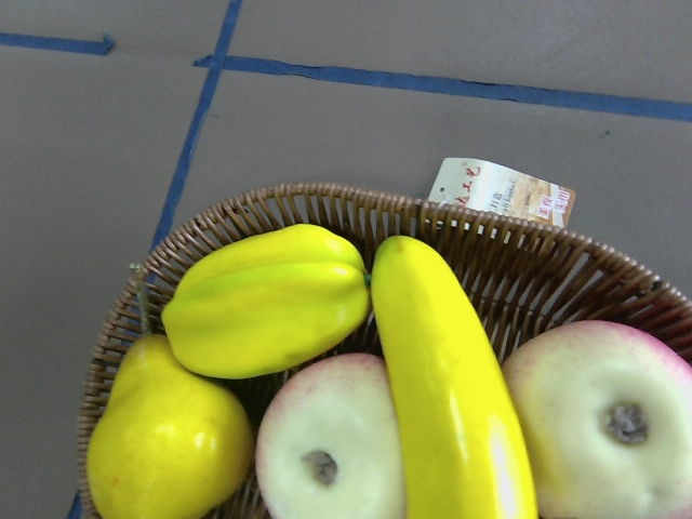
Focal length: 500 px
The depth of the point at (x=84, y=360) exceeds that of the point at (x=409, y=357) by 13 cm.
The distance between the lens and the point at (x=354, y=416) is 19 cm.
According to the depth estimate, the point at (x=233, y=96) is 33 cm from the camera.
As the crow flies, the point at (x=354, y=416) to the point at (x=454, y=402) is 4 cm.
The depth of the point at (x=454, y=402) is 17 cm.
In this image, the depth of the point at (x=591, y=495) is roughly 17 cm.
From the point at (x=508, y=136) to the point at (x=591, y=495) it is 19 cm.
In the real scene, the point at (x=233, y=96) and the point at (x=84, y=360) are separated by 19 cm, point to point.
